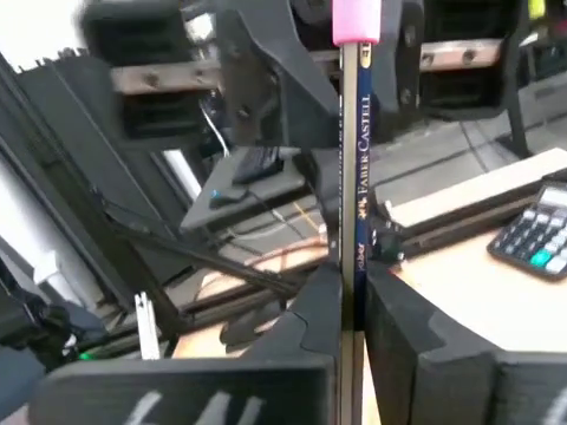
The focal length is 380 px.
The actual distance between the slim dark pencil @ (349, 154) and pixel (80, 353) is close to 838 millimeters.
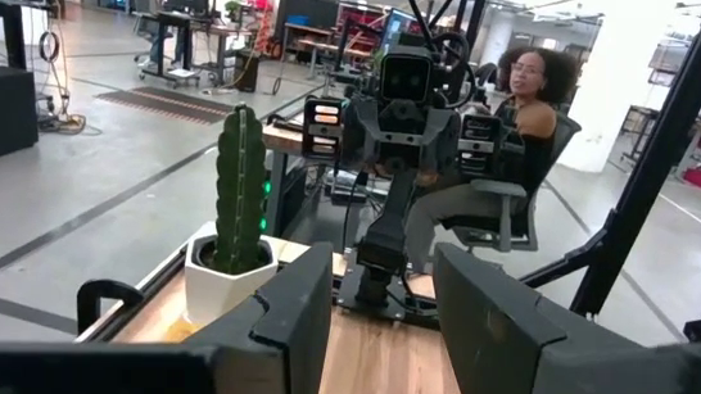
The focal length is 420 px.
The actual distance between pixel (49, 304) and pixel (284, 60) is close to 4496 millimeters.
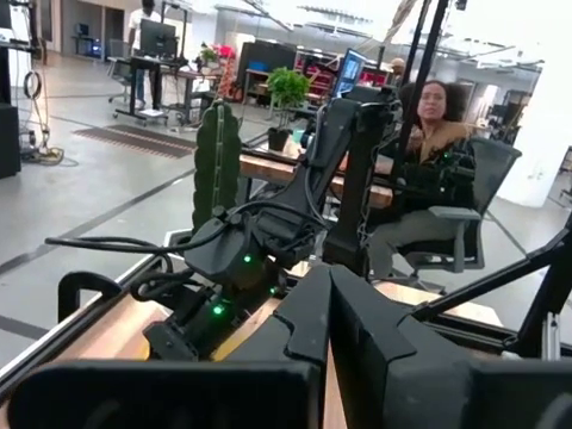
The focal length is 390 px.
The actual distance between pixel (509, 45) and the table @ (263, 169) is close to 4478 millimeters.
